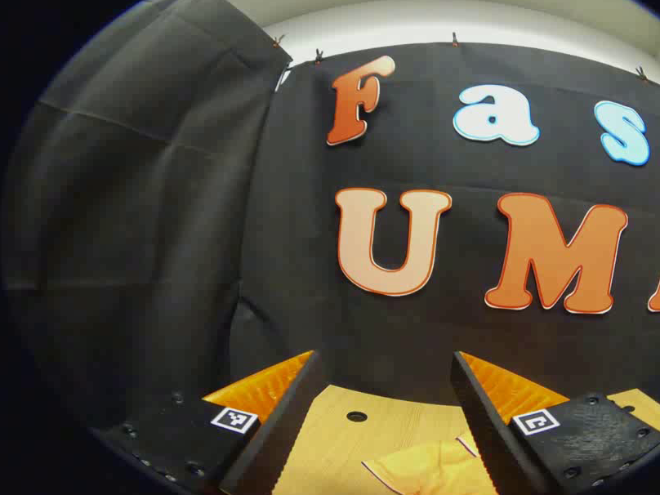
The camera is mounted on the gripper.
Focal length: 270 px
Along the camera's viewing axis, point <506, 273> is 49.8 cm out.
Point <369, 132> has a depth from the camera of 70.7 cm.
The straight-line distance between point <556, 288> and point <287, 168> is 86.0 cm.
